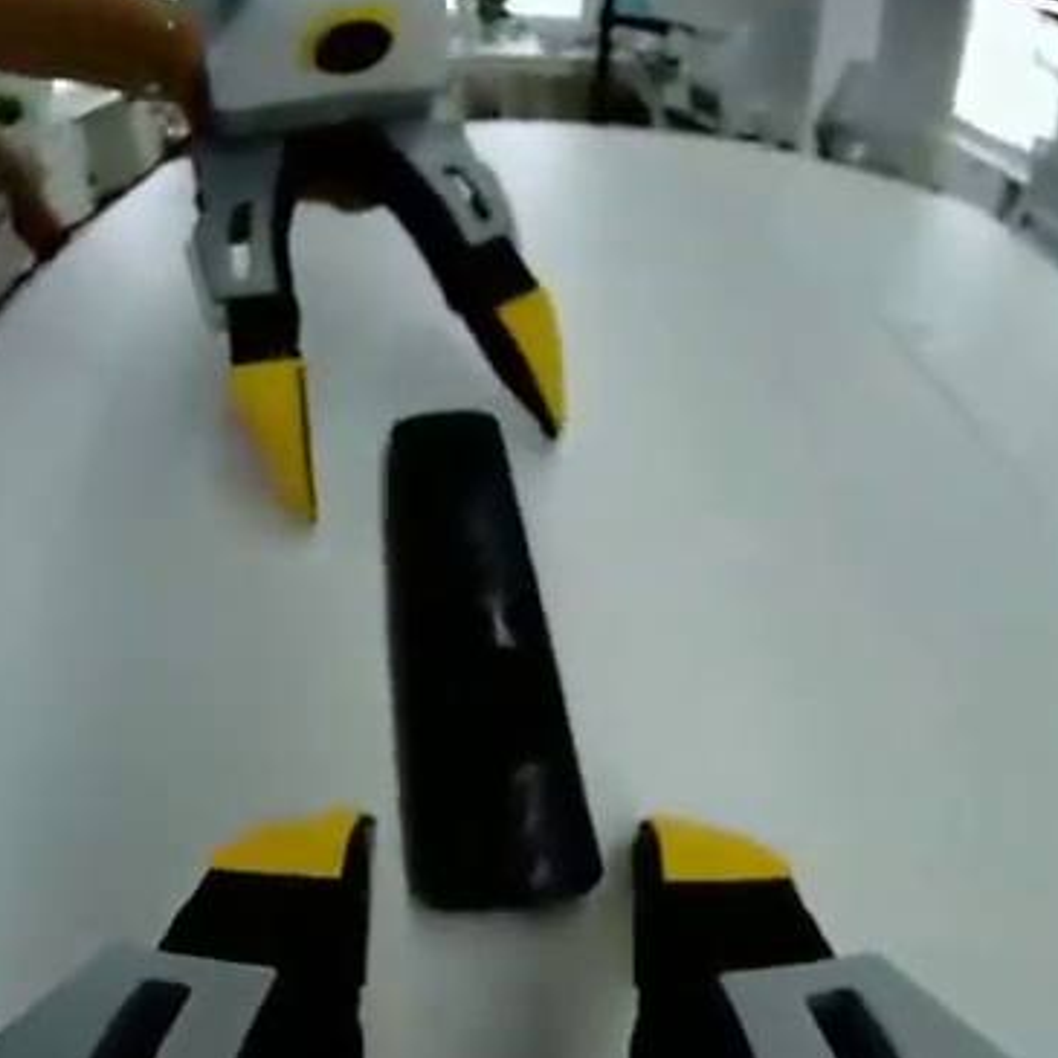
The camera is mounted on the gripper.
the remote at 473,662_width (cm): 4.1
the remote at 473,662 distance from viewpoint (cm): 14.5
